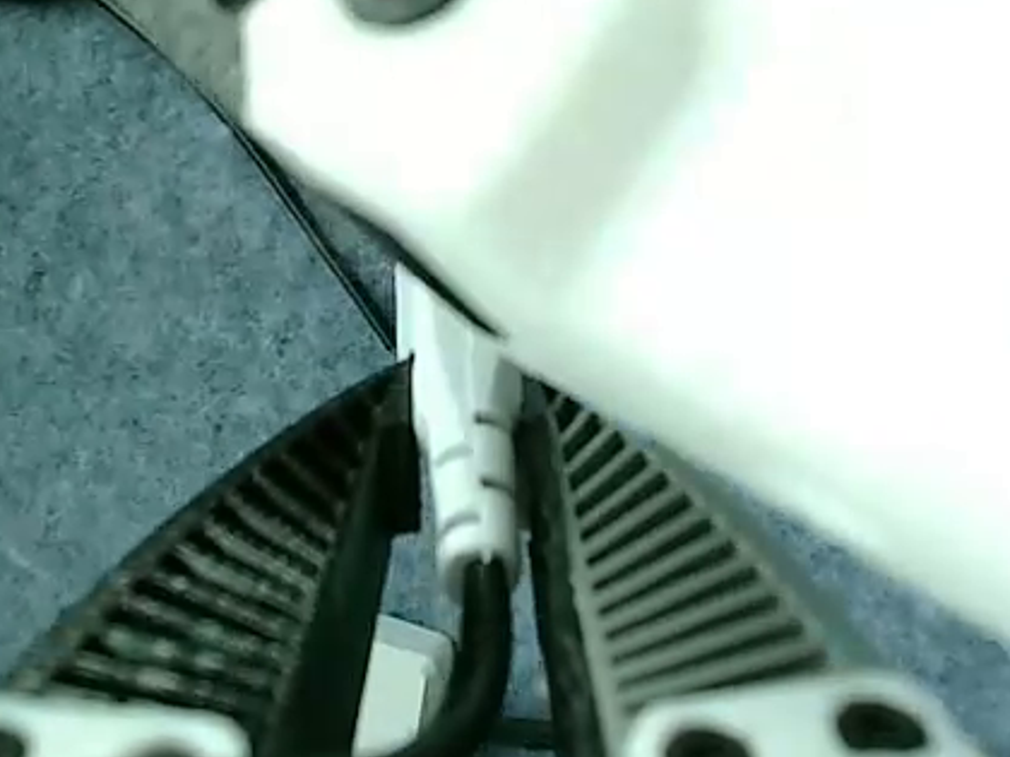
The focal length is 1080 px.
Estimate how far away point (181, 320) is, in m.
0.236
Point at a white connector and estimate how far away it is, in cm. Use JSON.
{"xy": [467, 388], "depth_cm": 12.2}
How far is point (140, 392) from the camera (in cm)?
23.7
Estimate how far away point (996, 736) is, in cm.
18.5
